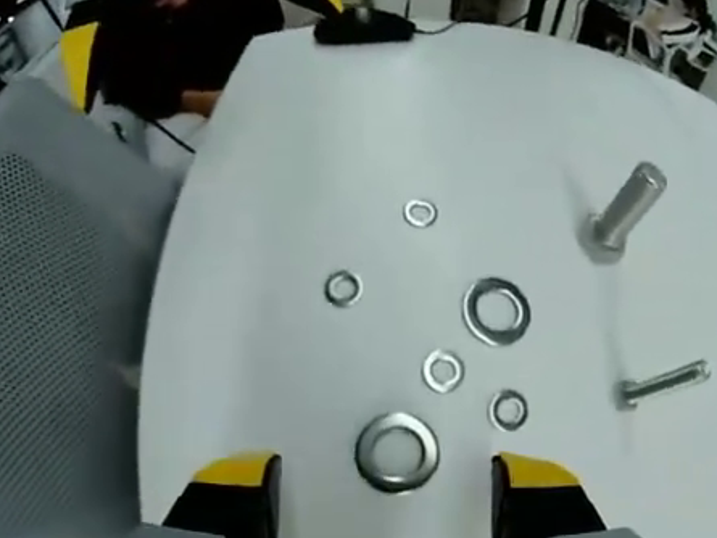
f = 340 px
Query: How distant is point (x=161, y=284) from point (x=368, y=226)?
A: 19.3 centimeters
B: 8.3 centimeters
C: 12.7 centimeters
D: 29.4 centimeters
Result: C: 12.7 centimeters
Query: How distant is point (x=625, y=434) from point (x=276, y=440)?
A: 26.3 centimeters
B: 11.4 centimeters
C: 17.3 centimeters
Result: C: 17.3 centimeters
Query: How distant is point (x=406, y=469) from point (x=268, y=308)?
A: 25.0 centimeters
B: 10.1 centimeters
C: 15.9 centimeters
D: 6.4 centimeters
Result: B: 10.1 centimeters
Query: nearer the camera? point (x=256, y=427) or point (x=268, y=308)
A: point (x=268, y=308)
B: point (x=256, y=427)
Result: B: point (x=256, y=427)
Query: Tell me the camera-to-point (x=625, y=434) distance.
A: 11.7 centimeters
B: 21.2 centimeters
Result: A: 11.7 centimeters
